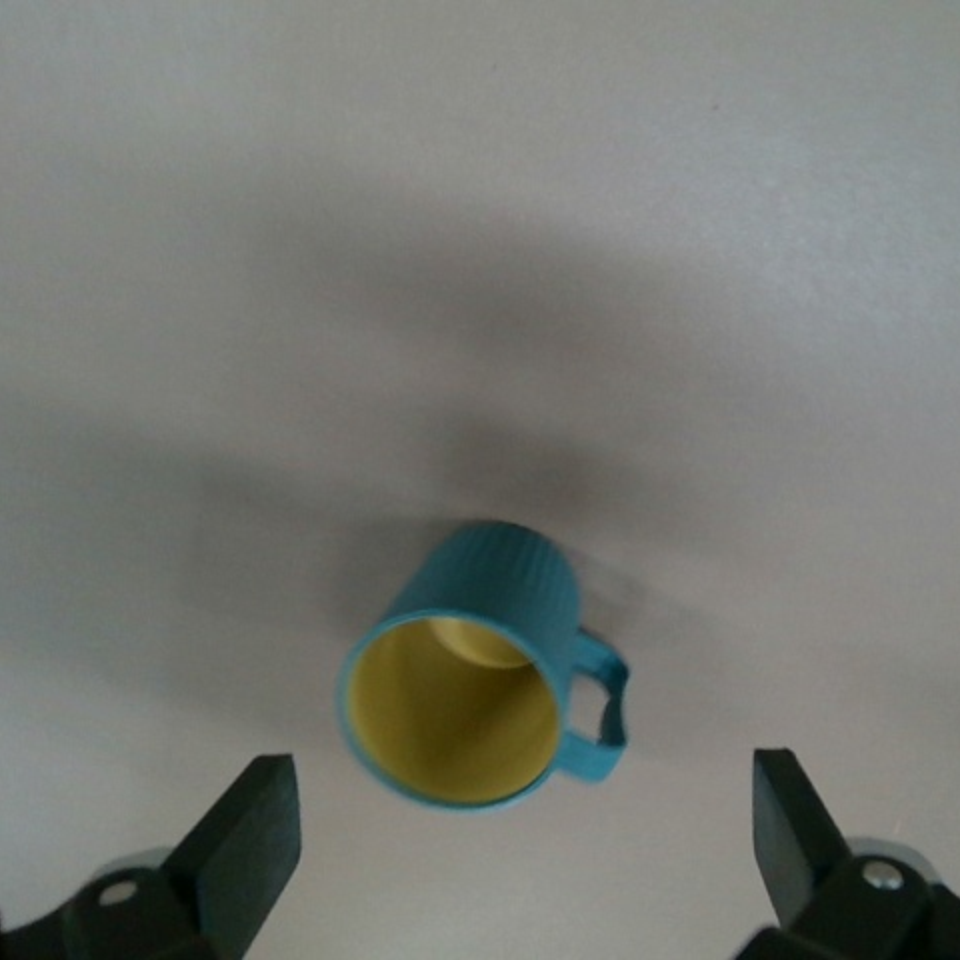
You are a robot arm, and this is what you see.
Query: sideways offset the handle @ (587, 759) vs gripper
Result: Right: 1.6 centimeters.
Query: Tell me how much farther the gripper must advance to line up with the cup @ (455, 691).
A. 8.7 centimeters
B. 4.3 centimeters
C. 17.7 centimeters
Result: C.
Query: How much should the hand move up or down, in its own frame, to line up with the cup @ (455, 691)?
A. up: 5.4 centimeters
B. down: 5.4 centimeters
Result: B.
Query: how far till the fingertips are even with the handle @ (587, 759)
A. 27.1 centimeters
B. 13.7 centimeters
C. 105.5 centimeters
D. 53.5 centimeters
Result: B.
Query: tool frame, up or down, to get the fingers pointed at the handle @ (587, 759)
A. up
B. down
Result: B.
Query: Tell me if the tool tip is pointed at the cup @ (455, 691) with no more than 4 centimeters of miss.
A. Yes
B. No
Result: B.
